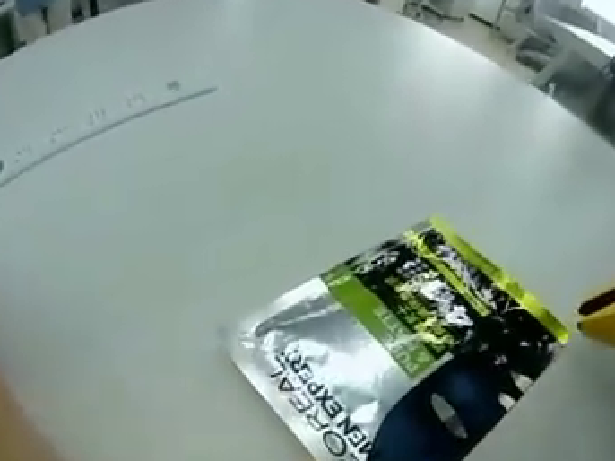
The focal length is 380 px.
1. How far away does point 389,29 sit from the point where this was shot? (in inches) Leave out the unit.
21.8
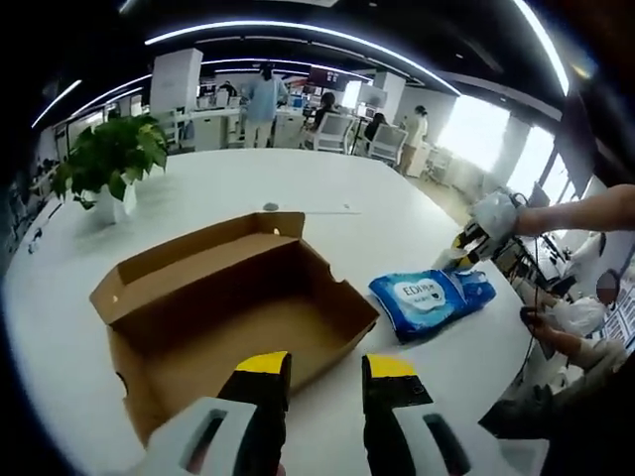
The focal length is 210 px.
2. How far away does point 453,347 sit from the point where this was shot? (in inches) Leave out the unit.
12.0
